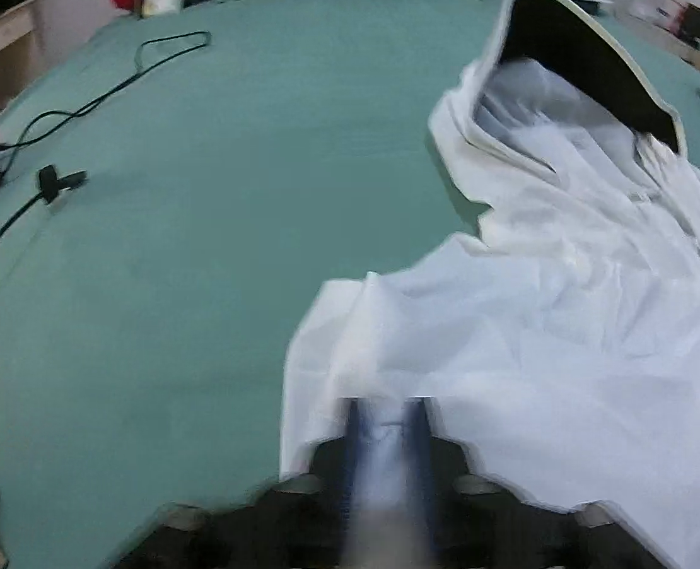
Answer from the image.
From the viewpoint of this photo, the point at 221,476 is 0.118 meters away.
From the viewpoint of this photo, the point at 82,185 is 0.237 meters away.
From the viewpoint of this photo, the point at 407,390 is 0.130 meters away.
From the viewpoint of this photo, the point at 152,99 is 0.324 meters away.
